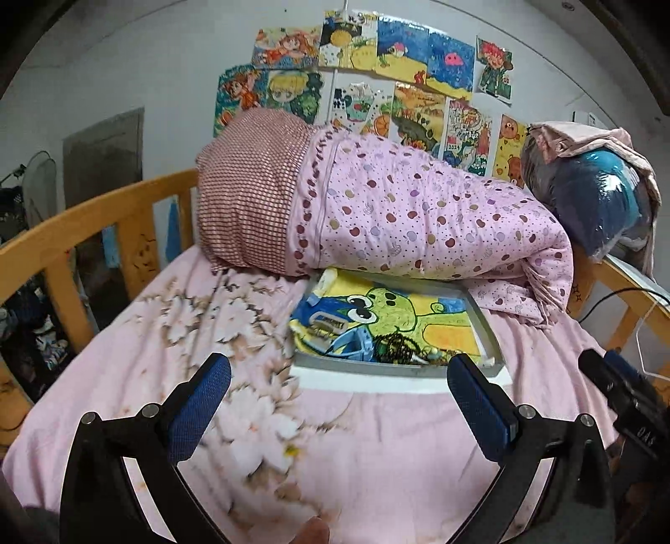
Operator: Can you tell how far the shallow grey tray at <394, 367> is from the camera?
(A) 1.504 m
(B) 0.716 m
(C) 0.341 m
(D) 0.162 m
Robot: (C)
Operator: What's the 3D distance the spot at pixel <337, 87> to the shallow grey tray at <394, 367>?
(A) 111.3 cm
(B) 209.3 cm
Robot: (A)
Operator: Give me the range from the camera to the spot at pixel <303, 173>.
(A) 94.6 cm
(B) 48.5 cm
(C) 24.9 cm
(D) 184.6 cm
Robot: (B)
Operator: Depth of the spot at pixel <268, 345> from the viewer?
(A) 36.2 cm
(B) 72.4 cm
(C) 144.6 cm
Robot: (A)
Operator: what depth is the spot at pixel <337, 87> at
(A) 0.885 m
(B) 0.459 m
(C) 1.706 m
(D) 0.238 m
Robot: (A)
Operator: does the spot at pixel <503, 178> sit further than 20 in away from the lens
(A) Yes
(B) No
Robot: (A)
